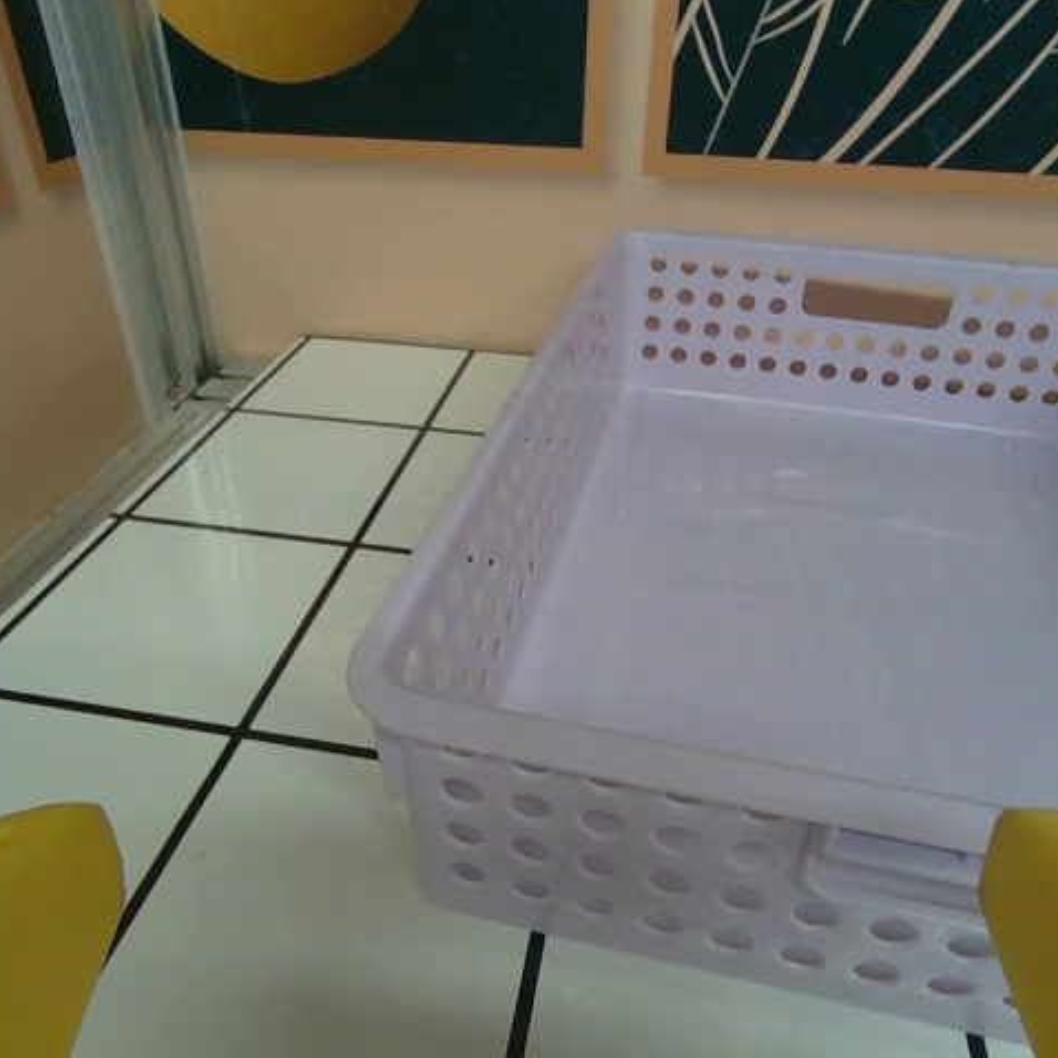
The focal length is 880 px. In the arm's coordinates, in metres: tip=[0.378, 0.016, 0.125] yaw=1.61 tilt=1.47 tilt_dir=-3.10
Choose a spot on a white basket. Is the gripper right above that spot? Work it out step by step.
White basket: at (848, 576)
Spot straight below the gripper: below the picture
Error right in the picture ≈ 0.115 m
Error up in the picture ≈ 0.207 m
Picture right, in the arm's axes = (cos(yaw), sin(yaw)) = (cos(1.61), sin(1.61)) = (-0.039, 0.999)
Picture up, in the arm's axes = (-sin(yaw), cos(yaw)) = (-0.999, -0.039)
Move = error right · picture right + error up · picture up = 0.115 · (-0.039, 0.999) + 0.207 · (-0.999, -0.039) = (-0.211, 0.107) m
Target = tip + move = (0.378, 0.016) + (-0.211, 0.107) = (0.167, 0.123) m
Distance to move = √((-0.211)² + 0.107²) = 0.237 m
Lined up (within 0.02 m)? 0.237 ≥ 0.02, so no
